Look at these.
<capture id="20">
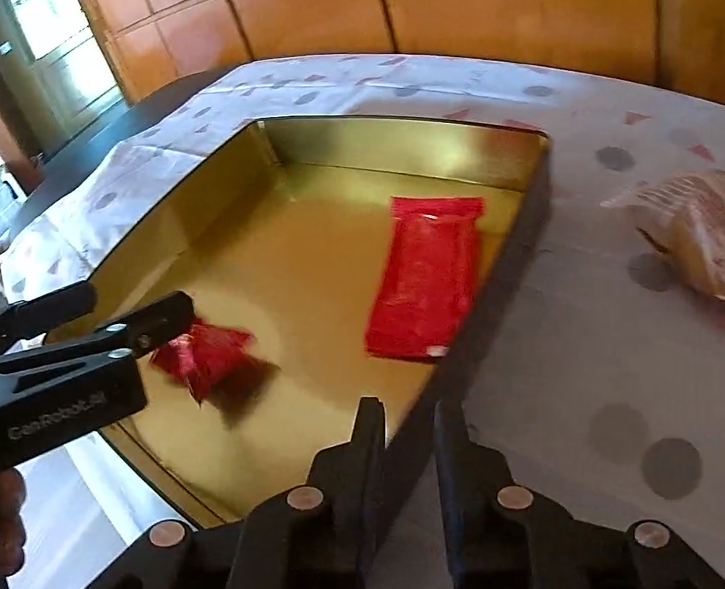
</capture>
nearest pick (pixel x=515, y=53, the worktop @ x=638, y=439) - the worktop @ x=638, y=439
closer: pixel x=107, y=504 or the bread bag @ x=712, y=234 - the bread bag @ x=712, y=234
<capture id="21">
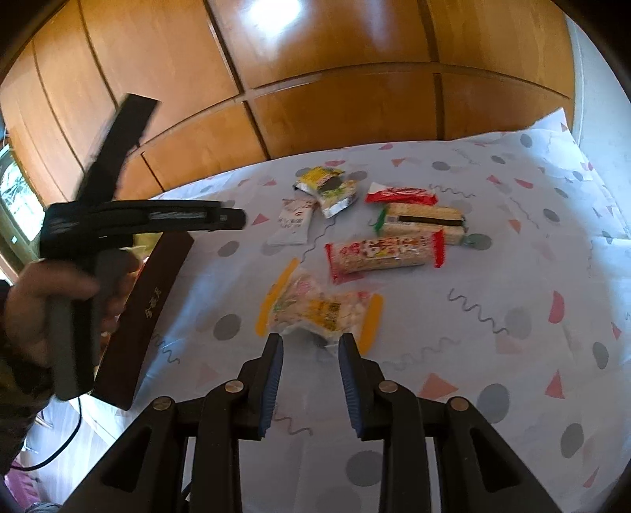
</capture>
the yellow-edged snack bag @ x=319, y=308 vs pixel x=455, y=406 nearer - pixel x=455, y=406
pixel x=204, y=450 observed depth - 5 centimetres
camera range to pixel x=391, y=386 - 8 centimetres
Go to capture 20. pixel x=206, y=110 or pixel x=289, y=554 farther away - pixel x=206, y=110
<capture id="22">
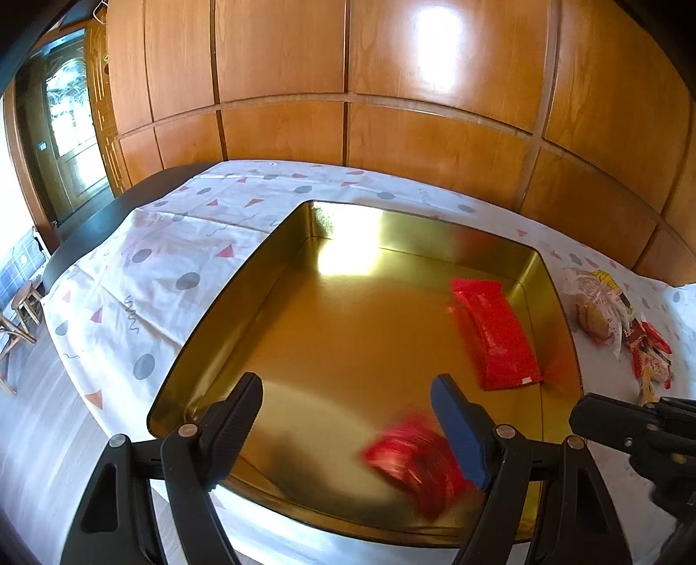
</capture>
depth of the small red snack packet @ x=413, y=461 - 15 centimetres
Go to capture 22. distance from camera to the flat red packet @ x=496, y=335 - 21 centimetres
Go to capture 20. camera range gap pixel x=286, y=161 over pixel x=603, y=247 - 16 centimetres
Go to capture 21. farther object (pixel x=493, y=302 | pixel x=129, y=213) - pixel x=493, y=302
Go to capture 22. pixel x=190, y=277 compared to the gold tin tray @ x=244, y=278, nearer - the gold tin tray @ x=244, y=278
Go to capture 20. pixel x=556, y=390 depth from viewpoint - 20 centimetres
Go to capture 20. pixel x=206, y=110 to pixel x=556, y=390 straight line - 64 centimetres
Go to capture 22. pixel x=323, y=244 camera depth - 31 centimetres
